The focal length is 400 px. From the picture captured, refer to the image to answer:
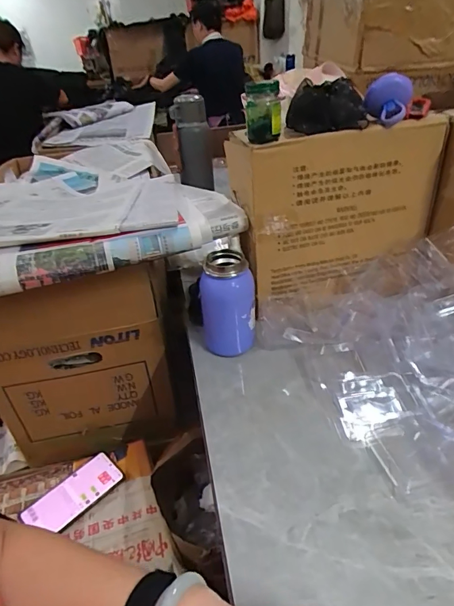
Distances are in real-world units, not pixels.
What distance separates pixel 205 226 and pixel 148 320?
21.4 centimetres

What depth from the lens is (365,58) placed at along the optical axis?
73.2 cm

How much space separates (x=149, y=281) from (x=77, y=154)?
0.611 metres

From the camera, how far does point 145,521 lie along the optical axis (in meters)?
0.679

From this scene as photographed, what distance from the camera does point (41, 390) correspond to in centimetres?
73.3

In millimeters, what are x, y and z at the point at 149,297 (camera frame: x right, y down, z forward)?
(-131, -9, 676)

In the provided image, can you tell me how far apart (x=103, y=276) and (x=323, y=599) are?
1.677 feet

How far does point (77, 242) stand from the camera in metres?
0.539

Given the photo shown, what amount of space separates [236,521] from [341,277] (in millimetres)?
402

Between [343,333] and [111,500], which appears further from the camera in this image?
[111,500]

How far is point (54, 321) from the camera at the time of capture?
0.666m

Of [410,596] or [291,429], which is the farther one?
[291,429]

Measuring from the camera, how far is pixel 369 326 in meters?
0.573

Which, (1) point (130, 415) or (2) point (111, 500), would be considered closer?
(2) point (111, 500)

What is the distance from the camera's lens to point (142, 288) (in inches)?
26.28

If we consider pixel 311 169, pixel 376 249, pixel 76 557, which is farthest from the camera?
pixel 376 249

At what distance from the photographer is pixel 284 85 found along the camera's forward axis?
0.662 metres

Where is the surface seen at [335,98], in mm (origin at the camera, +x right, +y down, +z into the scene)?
(138, -260, 512)

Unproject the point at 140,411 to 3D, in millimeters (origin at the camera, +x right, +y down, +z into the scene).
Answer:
(-175, 220, 813)

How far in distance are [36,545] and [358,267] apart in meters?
0.548

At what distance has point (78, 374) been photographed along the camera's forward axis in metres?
0.730

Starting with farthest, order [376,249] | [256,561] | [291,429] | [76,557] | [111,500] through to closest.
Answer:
[111,500]
[376,249]
[291,429]
[256,561]
[76,557]

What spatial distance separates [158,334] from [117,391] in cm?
15.6
